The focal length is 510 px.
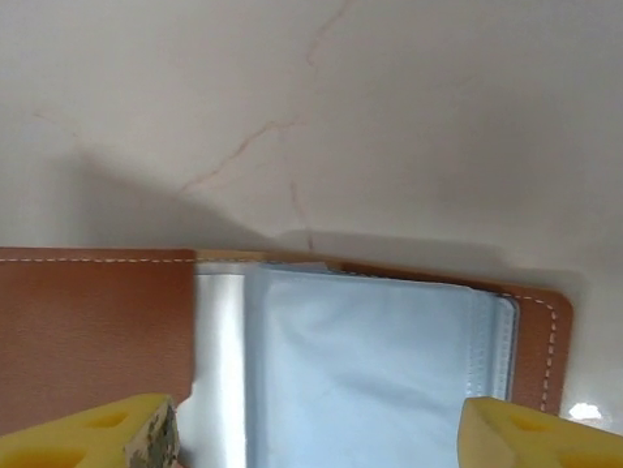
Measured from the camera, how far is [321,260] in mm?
143

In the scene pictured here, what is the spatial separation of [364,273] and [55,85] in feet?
0.389

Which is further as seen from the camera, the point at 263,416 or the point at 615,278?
the point at 263,416

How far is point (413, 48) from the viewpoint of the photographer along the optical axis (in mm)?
125

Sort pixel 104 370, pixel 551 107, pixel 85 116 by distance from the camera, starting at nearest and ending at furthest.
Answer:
pixel 551 107 < pixel 104 370 < pixel 85 116

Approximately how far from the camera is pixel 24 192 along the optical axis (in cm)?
18.0

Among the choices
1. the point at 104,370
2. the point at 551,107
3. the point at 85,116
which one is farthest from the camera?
the point at 85,116

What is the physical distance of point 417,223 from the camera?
0.432 ft

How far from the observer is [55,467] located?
0.235 feet

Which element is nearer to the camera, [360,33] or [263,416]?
[360,33]

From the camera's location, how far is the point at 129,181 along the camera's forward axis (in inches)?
6.40

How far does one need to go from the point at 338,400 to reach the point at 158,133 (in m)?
0.096

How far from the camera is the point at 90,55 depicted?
0.160 meters

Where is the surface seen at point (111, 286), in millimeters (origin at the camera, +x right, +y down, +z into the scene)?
(-54, 14, 137)

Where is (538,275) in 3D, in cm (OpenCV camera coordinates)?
(5.5, 1.0, 12.4)

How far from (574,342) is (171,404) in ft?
0.309

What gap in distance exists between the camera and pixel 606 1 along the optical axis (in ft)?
0.360

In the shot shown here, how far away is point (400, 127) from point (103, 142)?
96 millimetres

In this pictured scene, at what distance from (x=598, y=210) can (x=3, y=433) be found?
15.9cm

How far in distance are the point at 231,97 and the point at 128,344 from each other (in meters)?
0.074

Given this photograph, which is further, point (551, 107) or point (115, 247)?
point (115, 247)

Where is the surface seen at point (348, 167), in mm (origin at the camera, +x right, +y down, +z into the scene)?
(10, -18, 136)

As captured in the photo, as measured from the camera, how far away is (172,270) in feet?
0.459
